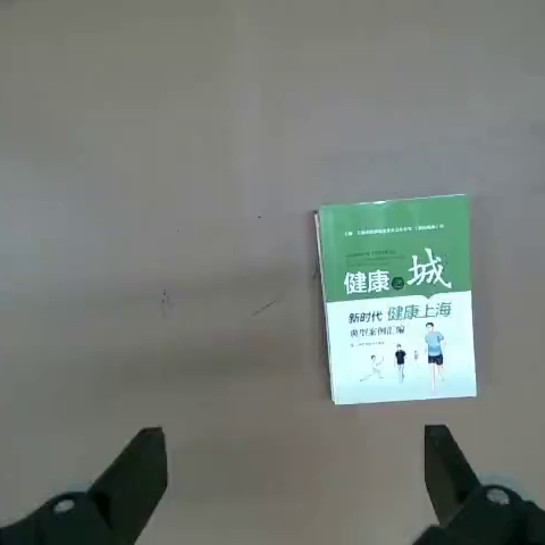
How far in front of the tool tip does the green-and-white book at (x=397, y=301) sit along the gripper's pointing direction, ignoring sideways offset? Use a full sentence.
To be level with the green-and-white book at (x=397, y=301), the gripper must still advance 36.4 centimetres.
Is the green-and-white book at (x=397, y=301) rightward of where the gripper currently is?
Yes.
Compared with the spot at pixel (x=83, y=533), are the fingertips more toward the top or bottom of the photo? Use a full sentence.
The fingertips are nearer the top of the photo than the spot at pixel (x=83, y=533).
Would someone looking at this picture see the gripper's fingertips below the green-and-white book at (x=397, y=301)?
Yes.
